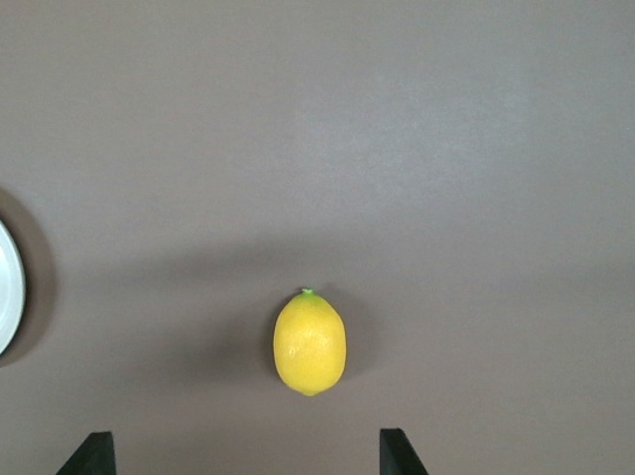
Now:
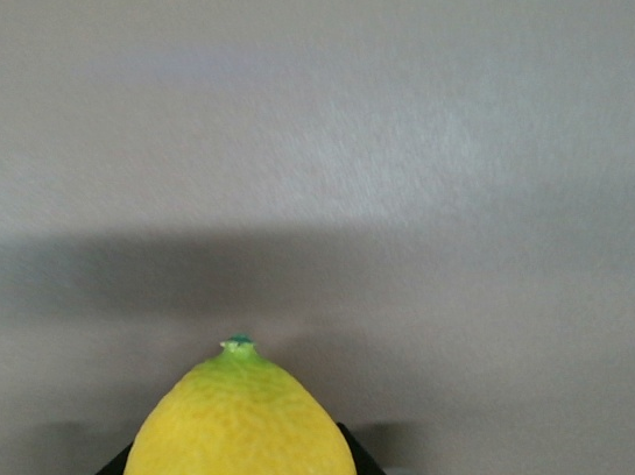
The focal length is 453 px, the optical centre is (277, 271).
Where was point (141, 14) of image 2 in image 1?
[264, 176]
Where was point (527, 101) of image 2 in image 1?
[400, 195]
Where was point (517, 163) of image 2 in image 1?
[399, 216]
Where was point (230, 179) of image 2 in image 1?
[299, 230]
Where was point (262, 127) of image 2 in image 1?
[309, 211]
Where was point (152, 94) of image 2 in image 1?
[270, 203]
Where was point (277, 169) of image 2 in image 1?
[315, 225]
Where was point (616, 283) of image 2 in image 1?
[439, 255]
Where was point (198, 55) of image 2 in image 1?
[285, 188]
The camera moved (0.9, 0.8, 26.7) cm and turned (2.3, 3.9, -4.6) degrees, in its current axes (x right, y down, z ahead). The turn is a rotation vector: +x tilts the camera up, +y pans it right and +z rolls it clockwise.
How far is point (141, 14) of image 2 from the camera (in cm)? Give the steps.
Match in image 1: (264, 176)
Lens distortion: small
With the camera's turn undone = (264, 176) rotated by (-2.3, -3.9, 4.6) degrees = (240, 193)
Disparity in y = 193 − 14 = 179 px
Pixels from centre = 193 − 271 = -78 px
Depth = (focal length × move down − pixels from centre × move ahead) / disparity = (453 × 0.8 − (-78) × 26.7) / 179 = (362.4 − (-2082.6)) / 179 = 2445 / 179 = 13.7 cm
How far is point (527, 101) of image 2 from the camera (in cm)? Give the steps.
Match in image 1: (400, 195)
Lens distortion: small
With the camera's turn undone = (400, 195) rotated by (-2.3, -3.9, 4.6) degrees = (372, 223)
Disparity in x = 372 − 527 = -155 px
Pixels from centre = 372 − 277 = 95 px
Depth = (focal length × move right − pixels from centre × move ahead) / disparity = (453 × 0.9 − 95 × 26.7) / (-155) = (407.7 − 2536.5) / (-155) = -2128.8 / (-155) = 13.7 cm
